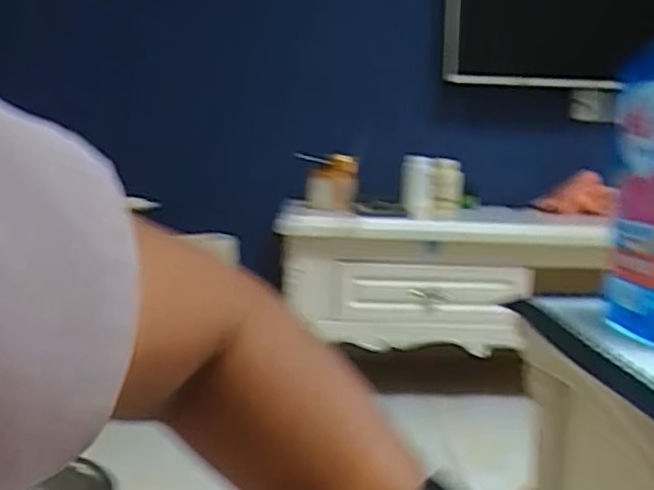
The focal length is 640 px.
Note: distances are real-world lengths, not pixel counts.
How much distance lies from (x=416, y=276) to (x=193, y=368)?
1.12 metres

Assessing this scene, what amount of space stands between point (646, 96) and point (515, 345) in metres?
1.02

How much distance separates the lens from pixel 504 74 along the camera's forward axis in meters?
1.54

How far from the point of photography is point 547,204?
155.5 centimetres

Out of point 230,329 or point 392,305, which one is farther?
point 392,305

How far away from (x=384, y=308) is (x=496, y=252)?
0.27 m

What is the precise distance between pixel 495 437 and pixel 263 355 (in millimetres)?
1262

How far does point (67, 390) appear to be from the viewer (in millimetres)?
195

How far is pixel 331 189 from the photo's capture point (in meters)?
1.40

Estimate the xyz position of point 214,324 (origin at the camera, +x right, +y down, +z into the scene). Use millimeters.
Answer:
(-47, 33, 275)

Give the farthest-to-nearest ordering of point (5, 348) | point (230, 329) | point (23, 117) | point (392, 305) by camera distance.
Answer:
point (392, 305) > point (230, 329) > point (23, 117) > point (5, 348)

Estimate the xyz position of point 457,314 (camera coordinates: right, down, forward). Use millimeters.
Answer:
(288, 153, 1399)

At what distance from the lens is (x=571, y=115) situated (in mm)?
1731

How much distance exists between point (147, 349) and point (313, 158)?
4.105 ft

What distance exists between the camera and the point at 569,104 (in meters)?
1.68

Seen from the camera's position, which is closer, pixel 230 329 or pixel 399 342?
pixel 230 329

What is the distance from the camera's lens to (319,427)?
0.28m

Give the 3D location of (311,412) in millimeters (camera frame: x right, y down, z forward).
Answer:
(-7, 73, 285)

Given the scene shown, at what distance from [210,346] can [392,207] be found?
3.789 feet

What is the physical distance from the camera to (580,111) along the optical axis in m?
1.70

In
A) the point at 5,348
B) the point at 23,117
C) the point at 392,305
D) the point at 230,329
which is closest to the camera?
the point at 5,348

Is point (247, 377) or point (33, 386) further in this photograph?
point (247, 377)

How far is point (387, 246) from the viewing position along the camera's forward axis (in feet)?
4.44
